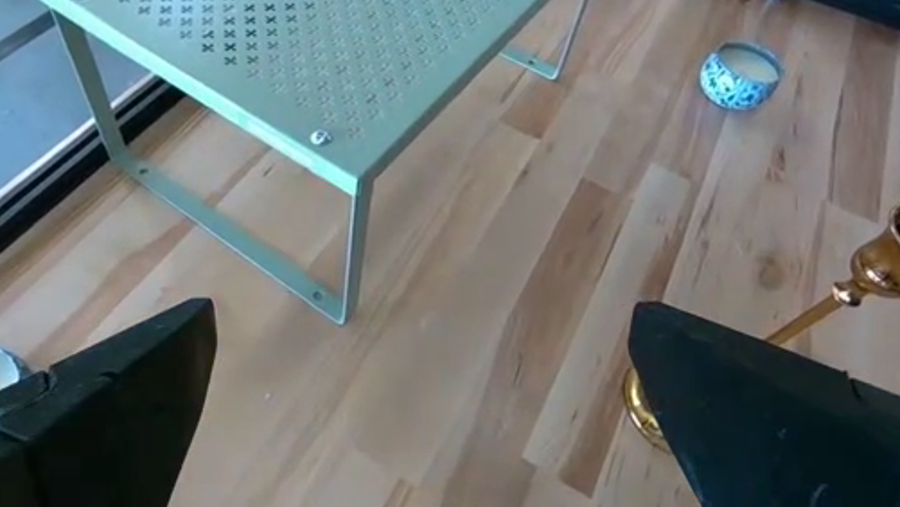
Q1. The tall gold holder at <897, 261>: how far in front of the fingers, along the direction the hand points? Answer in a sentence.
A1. Measured along the approach axis, the fingertips are short of the tall gold holder by 9.7 cm.

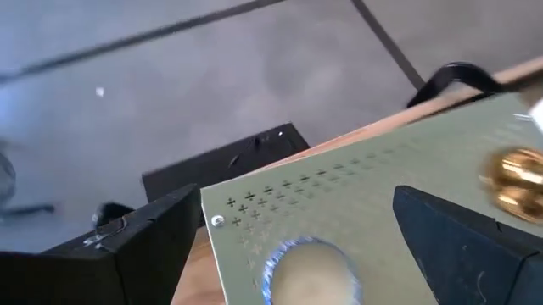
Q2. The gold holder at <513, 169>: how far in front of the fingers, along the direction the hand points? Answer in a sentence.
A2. Measured along the approach axis, the fingertips are short of the gold holder by 11.1 cm.

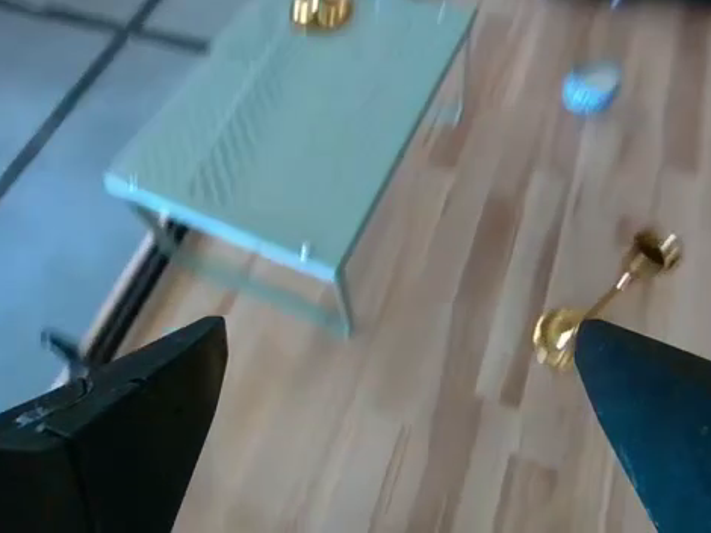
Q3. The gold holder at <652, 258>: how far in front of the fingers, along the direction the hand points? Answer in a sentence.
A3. Measured along the approach axis, the fingertips are short of the gold holder at <652, 258> by 20.3 cm.

